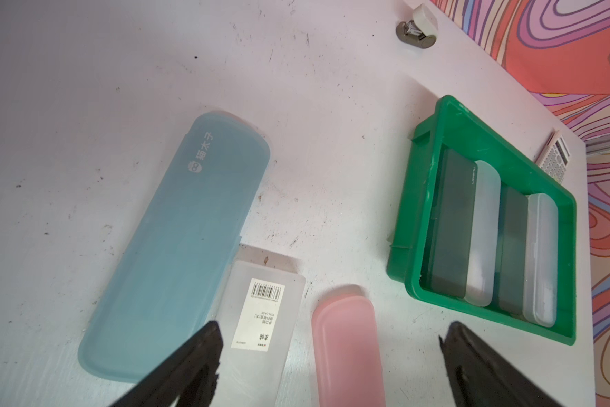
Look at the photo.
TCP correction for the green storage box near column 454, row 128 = 7.2 inches to the right and 1.0 inches up
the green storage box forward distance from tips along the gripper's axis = 11.5 inches
